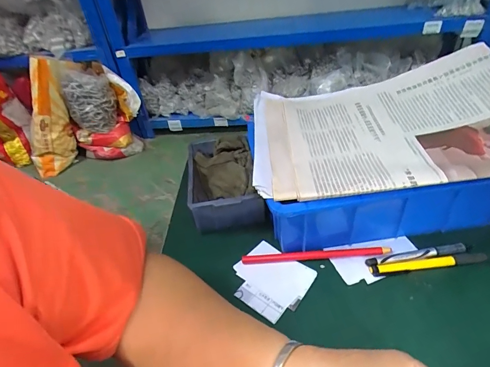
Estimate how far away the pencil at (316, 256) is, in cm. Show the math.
Opposite edges: (241, 260), (391, 250)
Real size parallel to the image plane ≈ 17.4 cm
Size in the image = √((391 - 241)² + (260 - 250)²) = 150 px
Focal length ≈ 320 px
Depth = focal length × real size / size in the image = 320 × 17.4 / 150 = 37.1 cm
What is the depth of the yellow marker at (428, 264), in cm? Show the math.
Opposite edges: (370, 271), (486, 256)
Real size parallel to the image plane ≈ 12.5 cm
Size in the image = √((486 - 370)² + (271 - 256)²) = 117 px
Depth = focal length × real size / size in the image = 320 × 12.5 / 117 = 34.2 cm
